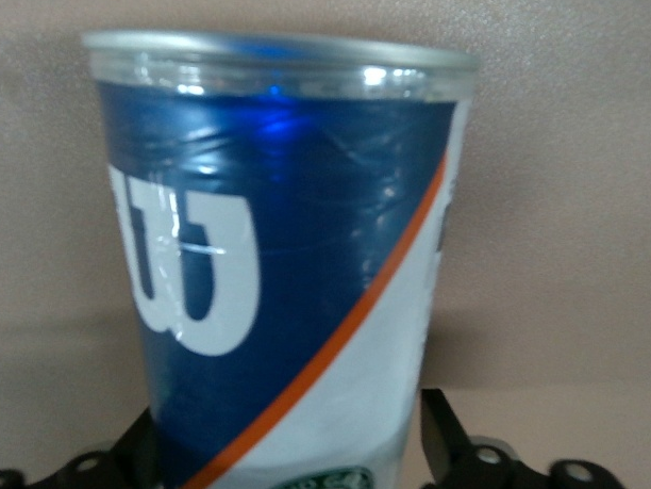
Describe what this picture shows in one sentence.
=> A slightly blurry close-up shows a cylindrical container with a blue, white and orange label and a large white letter W, standing in front of a plain beige-grey background with black gripper parts on either side at the bottom.
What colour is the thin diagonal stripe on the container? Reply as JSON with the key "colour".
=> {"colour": "orange"}
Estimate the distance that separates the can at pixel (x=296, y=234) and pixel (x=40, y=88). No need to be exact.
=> 97 mm.
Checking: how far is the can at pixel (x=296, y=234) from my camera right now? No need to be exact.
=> 82 mm.
